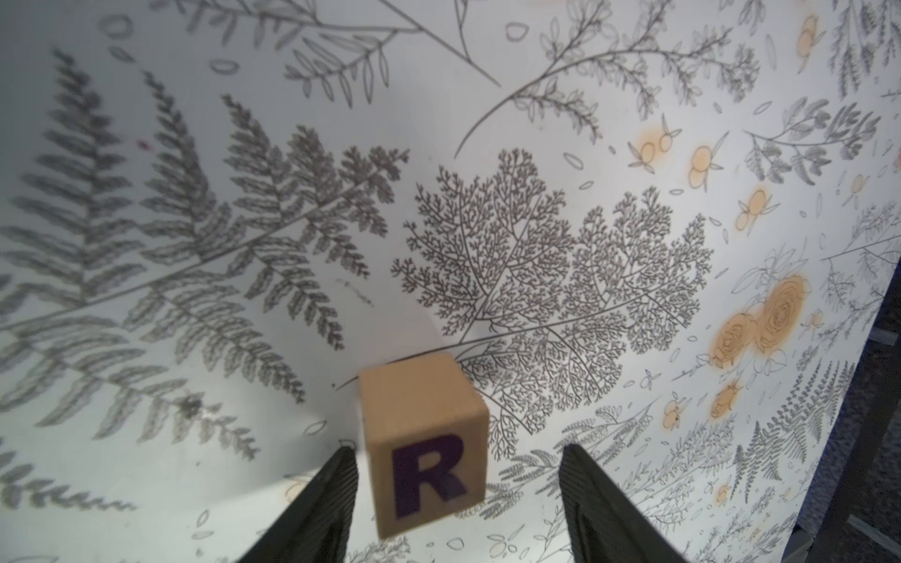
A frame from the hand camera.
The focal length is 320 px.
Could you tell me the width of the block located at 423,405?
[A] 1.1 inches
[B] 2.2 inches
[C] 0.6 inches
[A] 1.1 inches
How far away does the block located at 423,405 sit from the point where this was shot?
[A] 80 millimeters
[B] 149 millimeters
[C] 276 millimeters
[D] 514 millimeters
[A] 80 millimeters
